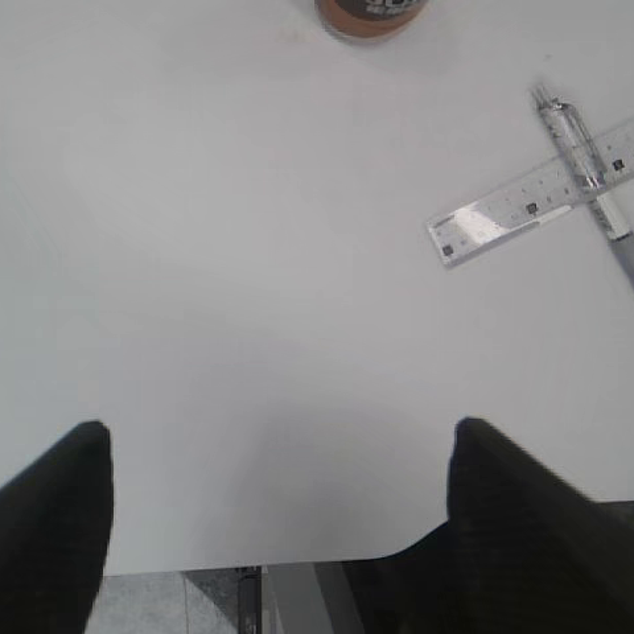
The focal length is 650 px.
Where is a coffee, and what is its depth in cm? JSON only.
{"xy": [357, 19], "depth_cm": 31.5}
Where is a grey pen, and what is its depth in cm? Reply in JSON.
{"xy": [575, 144], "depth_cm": 35.2}
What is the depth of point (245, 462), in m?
0.359
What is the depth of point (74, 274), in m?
0.346
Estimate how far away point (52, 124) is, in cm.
34.1
